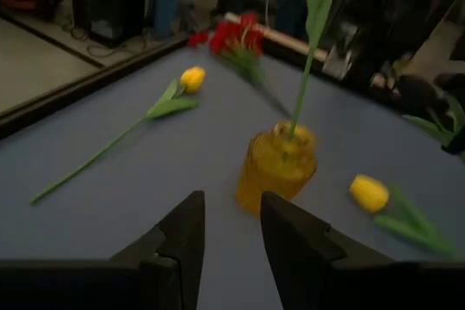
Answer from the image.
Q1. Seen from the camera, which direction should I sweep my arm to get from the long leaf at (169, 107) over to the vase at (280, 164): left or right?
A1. Right

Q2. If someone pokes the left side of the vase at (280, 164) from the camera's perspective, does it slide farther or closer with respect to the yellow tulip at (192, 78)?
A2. Farther

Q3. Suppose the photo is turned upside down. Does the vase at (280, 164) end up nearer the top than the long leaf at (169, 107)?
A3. Yes

